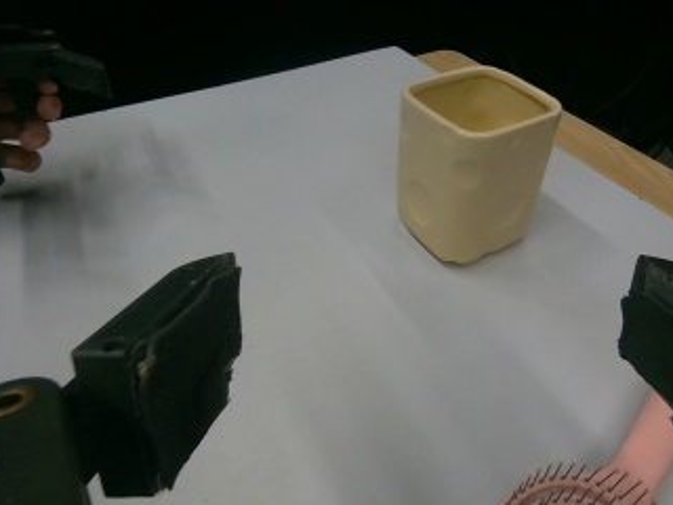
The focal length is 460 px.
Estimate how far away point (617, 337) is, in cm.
28.6
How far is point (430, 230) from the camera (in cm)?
31.8
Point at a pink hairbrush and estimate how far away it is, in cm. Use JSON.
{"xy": [613, 474], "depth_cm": 20.3}
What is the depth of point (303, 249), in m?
0.341
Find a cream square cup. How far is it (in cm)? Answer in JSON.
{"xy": [474, 163], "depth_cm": 26.1}
